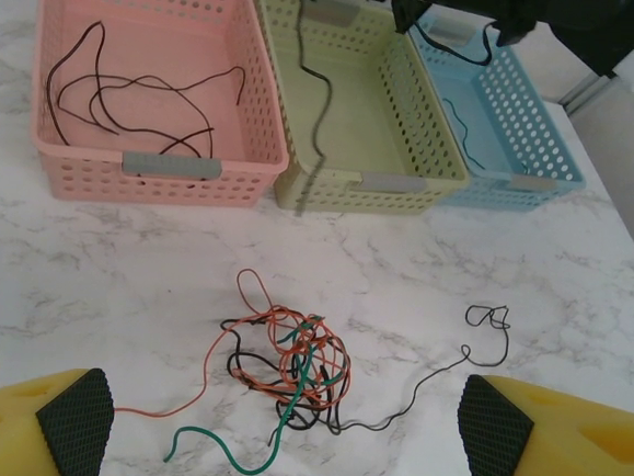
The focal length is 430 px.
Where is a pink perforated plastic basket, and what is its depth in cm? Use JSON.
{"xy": [152, 189], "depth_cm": 38.8}
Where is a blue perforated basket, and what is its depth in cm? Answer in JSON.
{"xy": [546, 143], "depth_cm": 60.4}
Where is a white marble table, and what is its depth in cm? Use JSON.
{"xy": [43, 285], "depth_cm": 35.0}
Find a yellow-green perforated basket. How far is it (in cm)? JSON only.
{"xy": [371, 195], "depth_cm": 46.1}
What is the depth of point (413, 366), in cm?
43.8
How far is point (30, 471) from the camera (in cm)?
6.7
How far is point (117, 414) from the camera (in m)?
0.328
